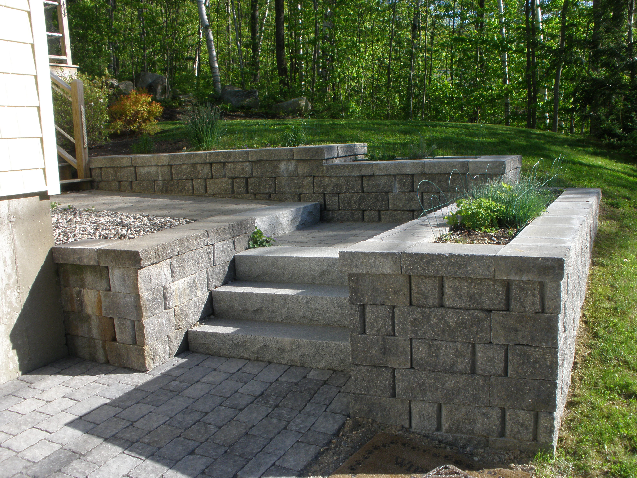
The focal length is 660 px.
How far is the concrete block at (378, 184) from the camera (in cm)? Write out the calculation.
Edge pixels: (363, 184), (397, 183)
Real size ~ 29.7 cm
Apparent size = sqrt((397 - 363)**2 + (184 - 183)**2) = 34 px
Depth = focal length * real size / apparent size = 660 * 29.7 / 34 = 576.5 cm
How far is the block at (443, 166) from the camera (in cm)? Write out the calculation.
Edge pixels: (424, 166), (468, 167)
Real size ~ 37.1 cm
Apparent size = sqrt((468 - 424)**2 + (167 - 166)**2) = 44 px
Depth = focal length * real size / apparent size = 660 * 37.1 / 44 = 556.5 cm
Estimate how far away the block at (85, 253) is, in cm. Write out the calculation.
Edge pixels: (53, 259), (119, 239)
Real size ~ 42.4 cm
Apparent size = sqrt((119 - 53)**2 + (259 - 239)**2) = 69 px
Depth = focal length * real size / apparent size = 660 * 42.4 / 69 = 405.6 cm
